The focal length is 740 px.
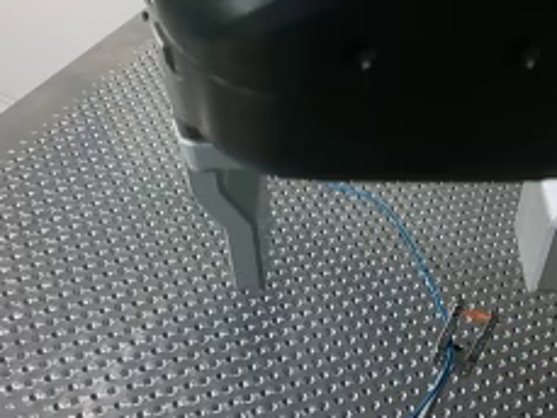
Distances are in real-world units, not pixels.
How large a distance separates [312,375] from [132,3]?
4.167 ft

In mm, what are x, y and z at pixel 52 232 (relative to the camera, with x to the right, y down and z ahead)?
(-215, 23, 730)

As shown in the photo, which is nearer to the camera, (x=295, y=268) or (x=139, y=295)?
(x=139, y=295)

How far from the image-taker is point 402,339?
68.7 cm

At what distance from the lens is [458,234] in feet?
2.683

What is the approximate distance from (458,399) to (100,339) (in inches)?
12.40

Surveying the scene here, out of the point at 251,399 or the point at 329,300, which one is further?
the point at 329,300

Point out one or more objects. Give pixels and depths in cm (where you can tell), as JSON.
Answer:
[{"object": "clip post", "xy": [465, 331], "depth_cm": 70.3}, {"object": "blue cable", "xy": [409, 241]}]

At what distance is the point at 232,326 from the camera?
670 millimetres

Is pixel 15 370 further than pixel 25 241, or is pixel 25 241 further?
pixel 25 241

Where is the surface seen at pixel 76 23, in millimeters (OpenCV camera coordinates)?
(-466, -432, 1792)

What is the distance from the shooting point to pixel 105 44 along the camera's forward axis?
100.7 centimetres

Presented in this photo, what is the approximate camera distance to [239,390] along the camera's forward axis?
2.029ft

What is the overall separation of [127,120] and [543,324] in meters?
0.521

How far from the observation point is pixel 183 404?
600mm

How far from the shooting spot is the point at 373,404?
62.5 centimetres

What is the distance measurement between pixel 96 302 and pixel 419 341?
298 millimetres

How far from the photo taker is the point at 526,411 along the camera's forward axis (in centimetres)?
64.1
